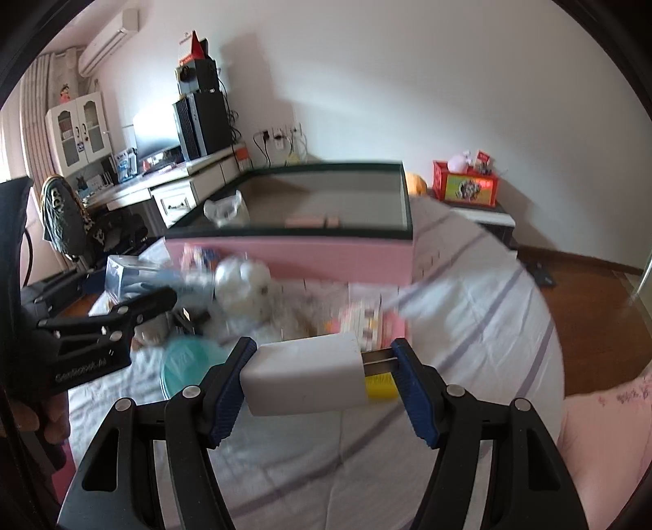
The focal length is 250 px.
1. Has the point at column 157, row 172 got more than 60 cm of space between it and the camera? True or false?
true
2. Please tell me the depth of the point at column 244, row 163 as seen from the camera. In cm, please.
That's 129.2 cm.
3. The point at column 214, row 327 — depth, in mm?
Looks like 207 mm.
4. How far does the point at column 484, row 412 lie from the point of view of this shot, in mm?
I'd say 61 mm.
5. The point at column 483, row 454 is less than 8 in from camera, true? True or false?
true
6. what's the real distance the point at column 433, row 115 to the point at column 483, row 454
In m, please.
I'd say 1.411 m.
